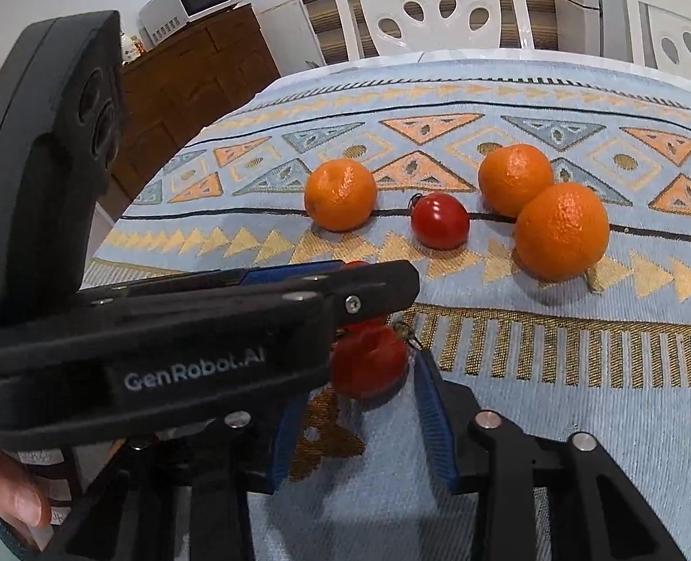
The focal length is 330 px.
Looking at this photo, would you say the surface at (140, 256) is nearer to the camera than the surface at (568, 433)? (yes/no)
no
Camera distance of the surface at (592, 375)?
99 mm
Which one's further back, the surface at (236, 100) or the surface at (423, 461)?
the surface at (236, 100)
